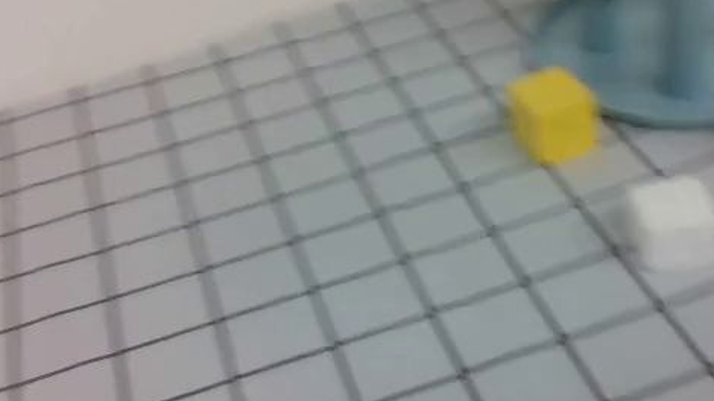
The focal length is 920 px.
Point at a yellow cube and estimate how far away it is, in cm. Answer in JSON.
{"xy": [555, 108], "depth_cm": 48.4}
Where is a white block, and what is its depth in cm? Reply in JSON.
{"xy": [672, 214], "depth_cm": 42.4}
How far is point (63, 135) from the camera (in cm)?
58.8
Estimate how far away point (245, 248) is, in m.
0.48
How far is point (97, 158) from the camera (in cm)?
56.5
